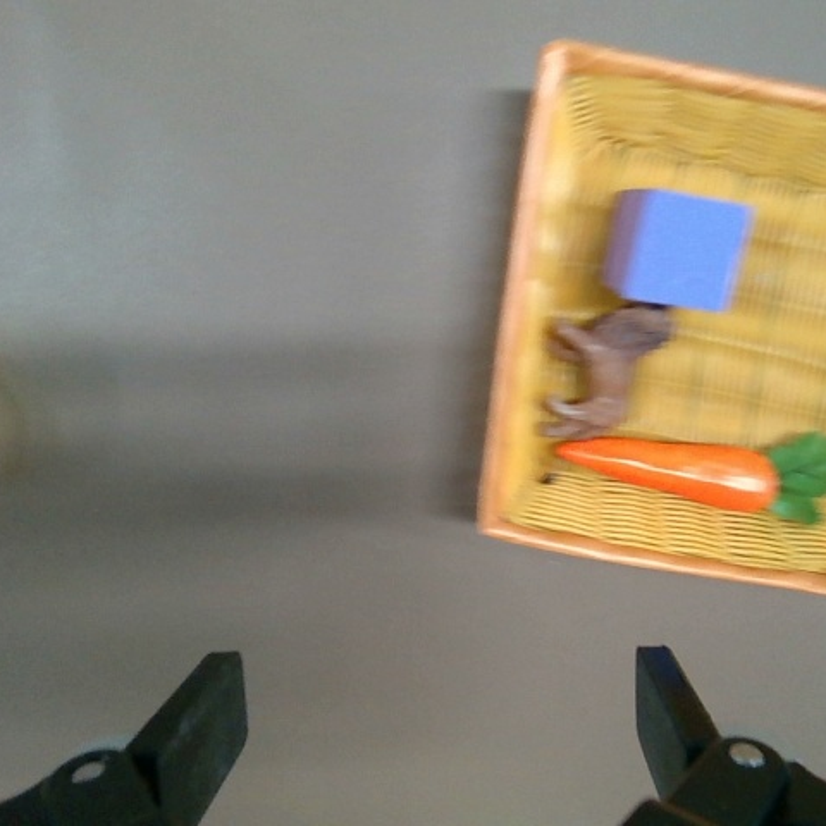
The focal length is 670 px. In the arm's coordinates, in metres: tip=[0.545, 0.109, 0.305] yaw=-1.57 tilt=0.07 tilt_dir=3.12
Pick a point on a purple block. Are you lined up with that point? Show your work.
Purple block: pixel (677, 245)
Spot straight below the gripper: (467, 421)
Gap right in the image: about 0.120 m
Gap up in the image: about 0.112 m
Image right, in the arm's axes = (cos(yaw), sin(yaw)) = (cos(-1.57), sin(-1.57)) = (0.001, -1.000)
Image up, in the arm's axes = (-sin(yaw), cos(yaw)) = (1.000, 0.001)
Move = gap right * image right + gap up * image up = 0.120 * (0.001, -1.000) + 0.112 * (1.000, 0.001) = (0.112, -0.120) m
Target = tip + move = (0.545, 0.109) + (0.112, -0.120) = (0.657, -0.011) m
Length of the move = sqrt(0.112^2 + (-0.120)^2) = 0.164 m
Lined up (within 0.02 m)? 0.164 >= 0.02, so no
